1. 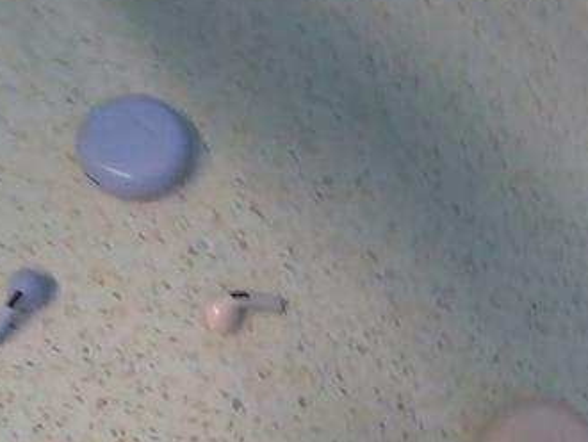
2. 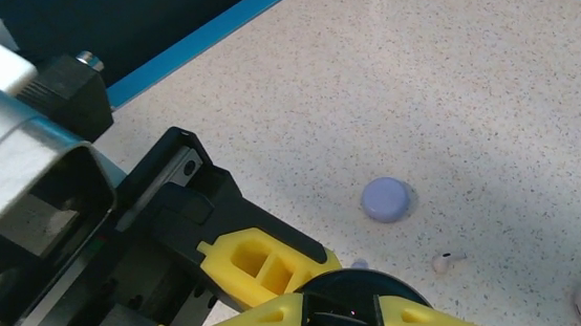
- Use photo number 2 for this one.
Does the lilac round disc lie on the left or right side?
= right
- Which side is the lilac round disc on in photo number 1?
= left
